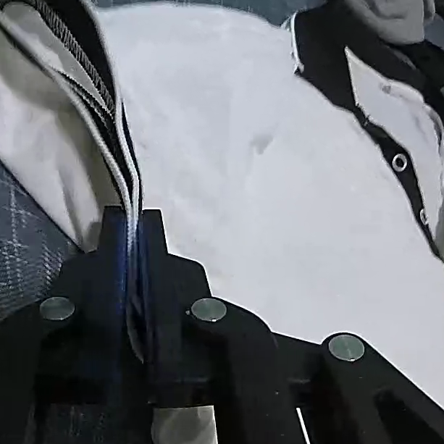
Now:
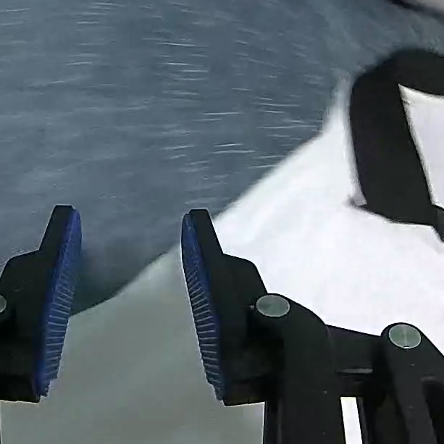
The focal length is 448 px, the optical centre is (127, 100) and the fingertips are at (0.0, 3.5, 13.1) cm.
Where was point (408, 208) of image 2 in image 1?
[337, 95]
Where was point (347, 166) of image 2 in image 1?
[290, 49]
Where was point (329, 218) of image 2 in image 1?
[275, 68]
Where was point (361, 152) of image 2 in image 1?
[302, 47]
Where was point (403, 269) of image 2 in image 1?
[332, 135]
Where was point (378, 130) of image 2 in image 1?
[317, 43]
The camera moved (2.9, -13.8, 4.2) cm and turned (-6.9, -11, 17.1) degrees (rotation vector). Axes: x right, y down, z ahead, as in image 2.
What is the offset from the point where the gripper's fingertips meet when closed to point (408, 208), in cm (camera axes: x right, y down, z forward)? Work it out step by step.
Same point in image 1: (337, 95)
Lens distortion: too large to triangulate
Estimated depth ~ 20.0 cm
Right of the camera ~ 15.0 cm
Down from the camera ~ 5.8 cm
Offset = (right, down, depth) - fingertips = (15.0, 5.8, 20.0) - (0.0, 3.5, 13.1) = (15.0, 2.3, 6.9) cm
Would the fingertips close on that exact spot? no
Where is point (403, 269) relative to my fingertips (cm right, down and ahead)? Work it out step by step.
Same point in image 1: (332, 135)
Lens distortion: too large to triangulate
Estimated depth ~ 18.1 cm
Right of the camera ~ 13.8 cm
Down from the camera ~ 8.4 cm
Offset = (right, down, depth) - fingertips = (13.8, 8.4, 18.1) - (0.0, 3.5, 13.1) = (13.8, 4.9, 5.0) cm
Would the fingertips close on that exact spot? no
